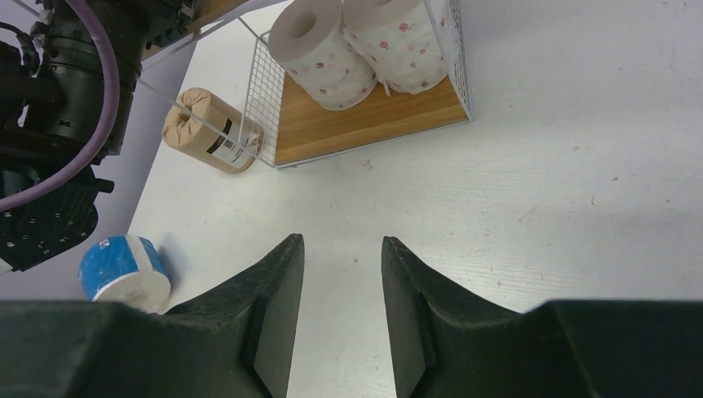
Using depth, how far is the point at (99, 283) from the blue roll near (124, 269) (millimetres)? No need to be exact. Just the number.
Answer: 37
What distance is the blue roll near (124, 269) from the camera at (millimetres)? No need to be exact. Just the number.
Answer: 527
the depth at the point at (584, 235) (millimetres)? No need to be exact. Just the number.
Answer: 332
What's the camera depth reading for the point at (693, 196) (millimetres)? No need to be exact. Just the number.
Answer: 303
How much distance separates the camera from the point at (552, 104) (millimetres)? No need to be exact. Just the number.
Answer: 387
